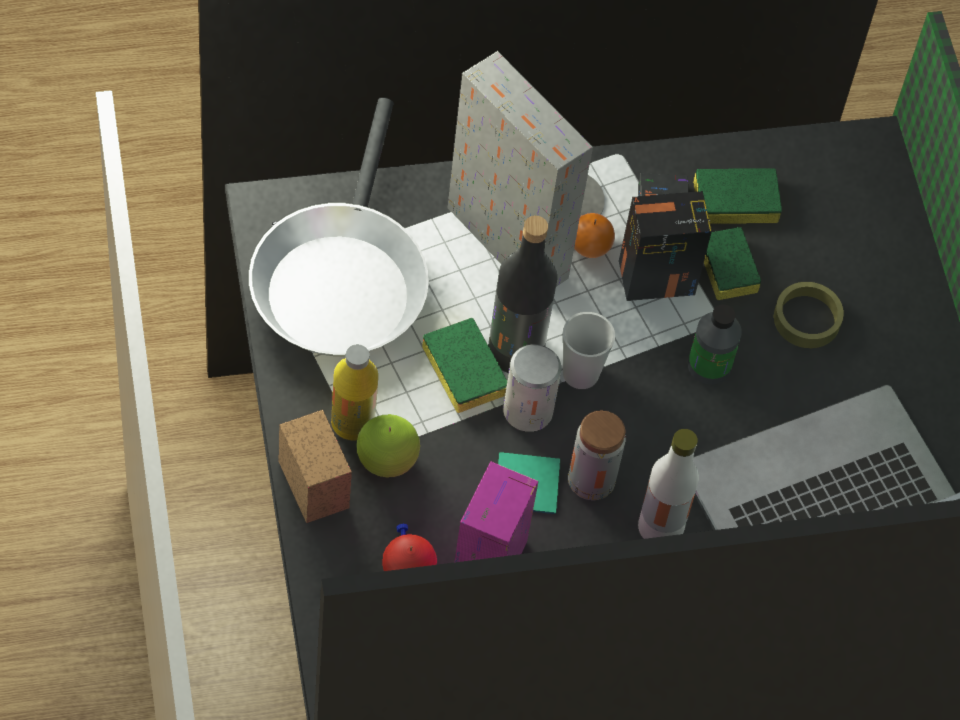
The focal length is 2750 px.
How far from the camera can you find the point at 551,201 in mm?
3536

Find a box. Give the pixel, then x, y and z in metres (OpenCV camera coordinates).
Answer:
(516,164), at (0.047, -0.253, 3.559)

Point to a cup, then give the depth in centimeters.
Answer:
(586, 348), 367.4 centimeters

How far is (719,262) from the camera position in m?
3.758

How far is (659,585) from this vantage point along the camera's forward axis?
9.792ft

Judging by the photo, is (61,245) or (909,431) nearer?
(909,431)

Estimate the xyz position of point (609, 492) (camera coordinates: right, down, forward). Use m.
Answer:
(0.169, 0.172, 3.582)

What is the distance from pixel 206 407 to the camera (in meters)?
4.601

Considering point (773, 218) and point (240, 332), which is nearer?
point (773, 218)

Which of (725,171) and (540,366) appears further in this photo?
(725,171)

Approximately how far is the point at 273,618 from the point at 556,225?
1092mm

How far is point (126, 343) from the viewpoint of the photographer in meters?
3.493

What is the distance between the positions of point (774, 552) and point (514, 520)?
19.58 inches

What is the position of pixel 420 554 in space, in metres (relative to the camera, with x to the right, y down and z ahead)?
(-0.075, 0.244, 3.459)

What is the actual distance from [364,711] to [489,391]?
2.042ft

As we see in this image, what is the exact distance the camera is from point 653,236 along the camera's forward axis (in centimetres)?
361.7

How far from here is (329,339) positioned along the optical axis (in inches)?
144.85

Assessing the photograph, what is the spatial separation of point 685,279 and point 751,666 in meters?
0.684

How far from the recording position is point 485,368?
3644 mm
